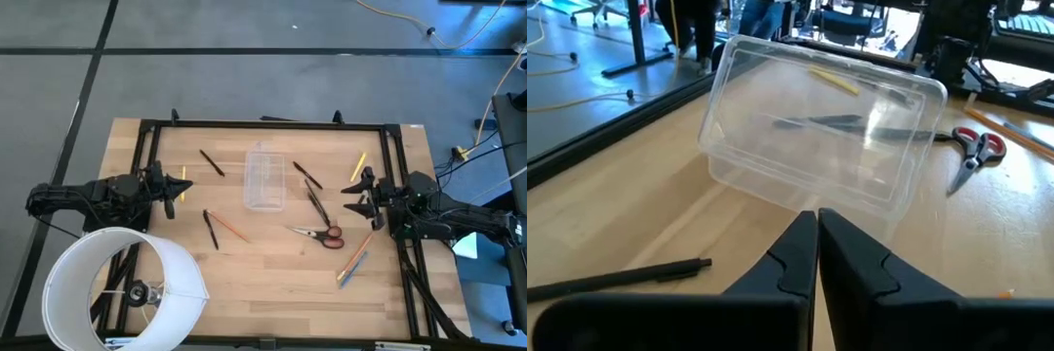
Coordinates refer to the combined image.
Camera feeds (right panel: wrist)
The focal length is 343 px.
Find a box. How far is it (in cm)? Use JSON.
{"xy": [821, 129], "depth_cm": 28.7}
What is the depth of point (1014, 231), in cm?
34.6
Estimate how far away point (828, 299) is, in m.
0.090
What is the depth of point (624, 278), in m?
0.255
